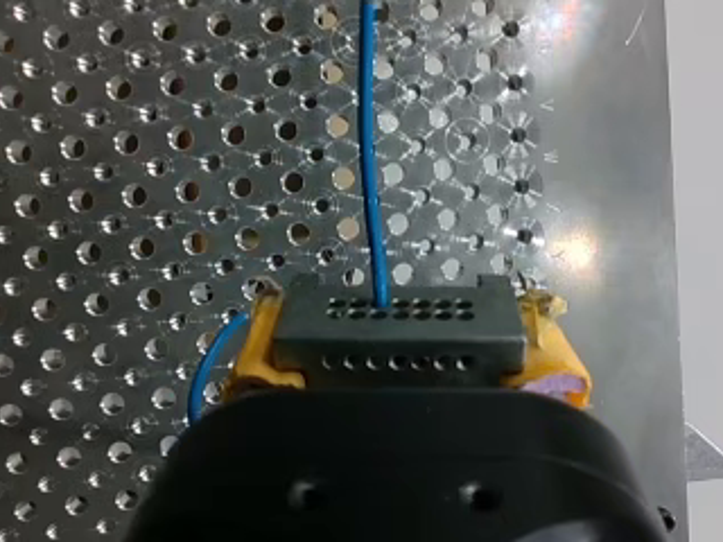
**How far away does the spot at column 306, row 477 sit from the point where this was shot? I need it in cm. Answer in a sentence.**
In camera coordinates, the spot at column 306, row 477 has a depth of 7.6 cm.

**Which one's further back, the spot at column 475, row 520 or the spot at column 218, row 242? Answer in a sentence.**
Between the spot at column 475, row 520 and the spot at column 218, row 242, the greater distance from the camera belongs to the spot at column 218, row 242.

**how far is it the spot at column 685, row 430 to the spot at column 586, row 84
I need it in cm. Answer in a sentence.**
A string stretched from the spot at column 685, row 430 to the spot at column 586, row 84 would measure 16.3 cm.

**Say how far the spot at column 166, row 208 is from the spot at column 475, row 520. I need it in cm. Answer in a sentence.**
In the real scene, the spot at column 166, row 208 and the spot at column 475, row 520 are separated by 23.5 cm, point to point.

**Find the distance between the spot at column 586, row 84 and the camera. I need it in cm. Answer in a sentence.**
The spot at column 586, row 84 has a depth from the camera of 27.6 cm.

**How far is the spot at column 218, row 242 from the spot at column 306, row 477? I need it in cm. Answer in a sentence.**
The straight-line distance between the spot at column 218, row 242 and the spot at column 306, row 477 is 21.4 cm.

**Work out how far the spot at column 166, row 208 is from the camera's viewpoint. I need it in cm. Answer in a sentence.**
The spot at column 166, row 208 sits 28.0 cm from the camera.

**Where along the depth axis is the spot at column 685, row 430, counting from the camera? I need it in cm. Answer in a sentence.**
The distance between the lens and the spot at column 685, row 430 is 30.5 cm.

